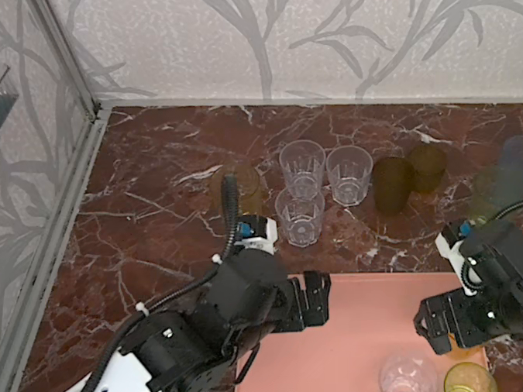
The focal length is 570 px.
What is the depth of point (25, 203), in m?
1.042
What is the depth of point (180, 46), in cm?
117.1
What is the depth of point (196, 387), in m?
0.547
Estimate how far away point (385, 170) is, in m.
1.023
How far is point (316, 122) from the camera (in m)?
1.218
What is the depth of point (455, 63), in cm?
122.0
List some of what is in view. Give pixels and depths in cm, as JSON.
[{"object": "green short glass", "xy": [470, 390], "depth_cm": 84.4}]
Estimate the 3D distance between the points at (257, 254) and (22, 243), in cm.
64.5
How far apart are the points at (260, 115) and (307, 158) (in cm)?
18.8
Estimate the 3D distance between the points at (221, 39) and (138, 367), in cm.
77.3
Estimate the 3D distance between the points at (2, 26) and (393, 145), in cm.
74.3
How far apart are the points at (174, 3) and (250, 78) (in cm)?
22.7
